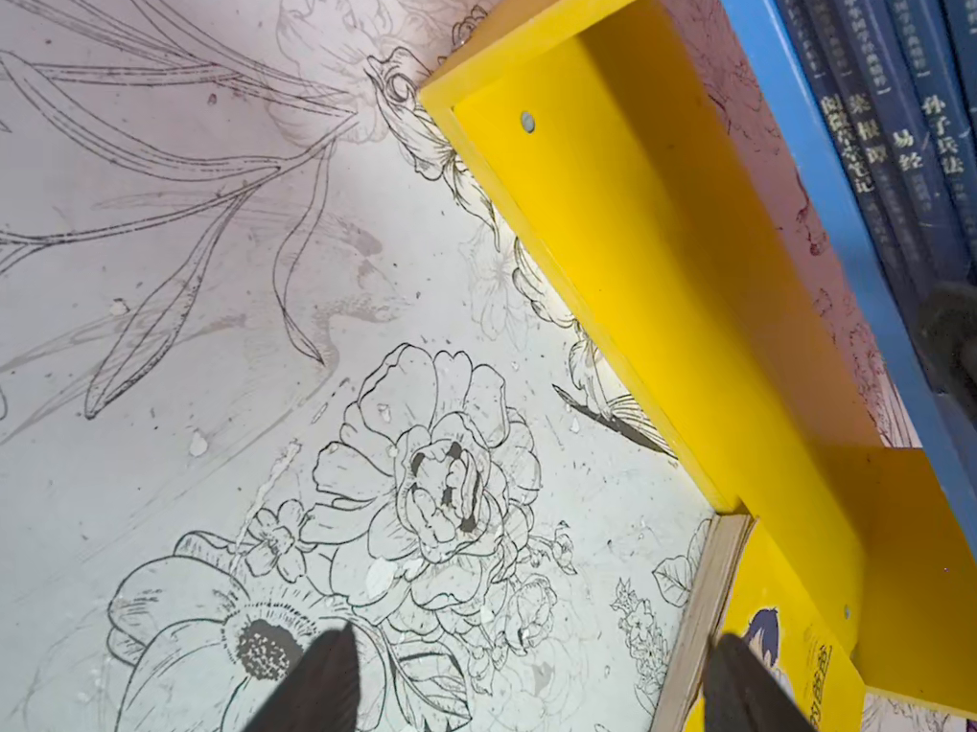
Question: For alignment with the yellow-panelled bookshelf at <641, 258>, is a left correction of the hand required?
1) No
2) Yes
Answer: 1) No

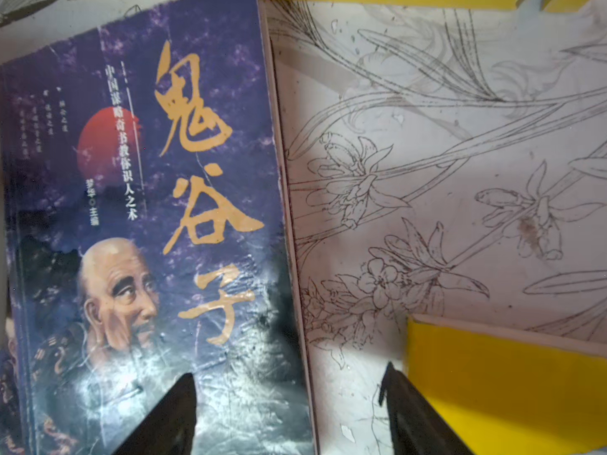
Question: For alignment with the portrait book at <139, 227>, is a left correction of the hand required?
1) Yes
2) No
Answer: 1) Yes

